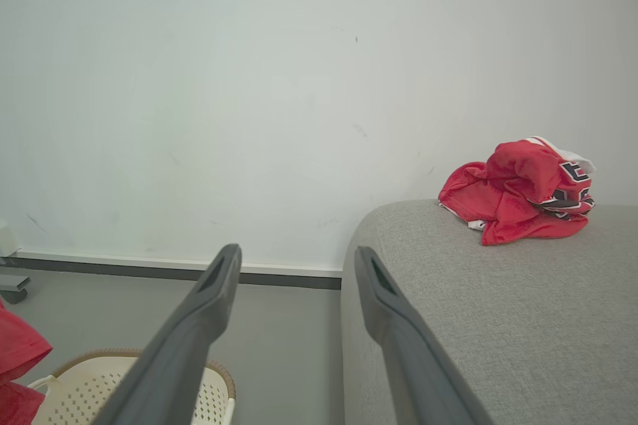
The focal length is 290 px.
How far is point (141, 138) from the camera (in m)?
0.64
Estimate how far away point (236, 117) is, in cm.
60.2
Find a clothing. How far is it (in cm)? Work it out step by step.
Location: (521, 190)
Edge pixels: (512, 142), (523, 237)
Size in pixels = √((523 - 512)² + (237 - 142)²) = 96 px
True size ≈ 11.2 cm
Depth = focal length × true size / size in pixels = 290 × 11.2 / 96 = 33.8 cm
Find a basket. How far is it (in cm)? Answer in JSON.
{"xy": [82, 381], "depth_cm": 43.6}
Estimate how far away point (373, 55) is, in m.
0.53
